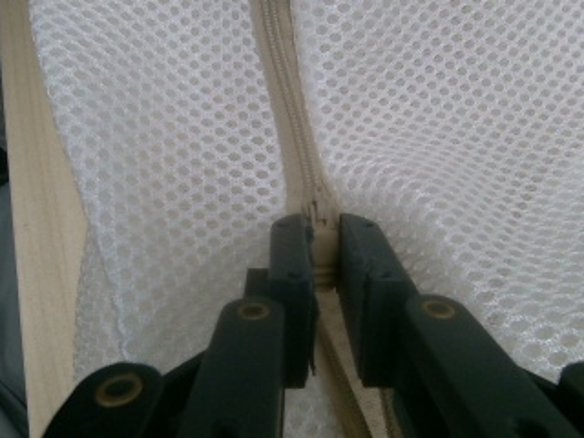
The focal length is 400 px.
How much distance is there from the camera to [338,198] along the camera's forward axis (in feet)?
0.32

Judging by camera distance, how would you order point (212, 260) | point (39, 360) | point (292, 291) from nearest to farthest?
point (292, 291) < point (212, 260) < point (39, 360)

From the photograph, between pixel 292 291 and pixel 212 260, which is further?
pixel 212 260

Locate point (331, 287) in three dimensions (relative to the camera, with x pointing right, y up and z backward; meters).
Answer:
(0.009, -0.016, -0.093)

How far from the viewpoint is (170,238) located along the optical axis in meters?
0.09

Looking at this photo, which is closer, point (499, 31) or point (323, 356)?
point (323, 356)

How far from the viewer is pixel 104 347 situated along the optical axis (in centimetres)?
9.0

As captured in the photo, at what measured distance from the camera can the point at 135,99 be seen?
9.8 centimetres

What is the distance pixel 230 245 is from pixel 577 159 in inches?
3.72

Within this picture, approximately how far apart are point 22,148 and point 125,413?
13.1 cm

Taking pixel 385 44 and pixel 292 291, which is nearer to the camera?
pixel 292 291

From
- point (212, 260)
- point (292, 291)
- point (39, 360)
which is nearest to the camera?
point (292, 291)

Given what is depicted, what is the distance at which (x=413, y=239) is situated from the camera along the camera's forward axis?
0.318 feet

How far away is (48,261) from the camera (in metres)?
0.13

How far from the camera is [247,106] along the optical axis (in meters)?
0.10

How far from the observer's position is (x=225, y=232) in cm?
9.4

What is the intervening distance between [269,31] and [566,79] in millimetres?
95

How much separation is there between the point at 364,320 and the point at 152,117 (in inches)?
2.74

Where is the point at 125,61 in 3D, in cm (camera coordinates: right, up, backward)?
(-4.2, 4.0, -9.9)

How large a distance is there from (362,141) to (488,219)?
1.46 inches

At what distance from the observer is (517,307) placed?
88 mm

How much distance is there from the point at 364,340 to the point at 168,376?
3.5cm

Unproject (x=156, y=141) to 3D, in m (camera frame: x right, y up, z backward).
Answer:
(-0.033, 0.019, -0.097)
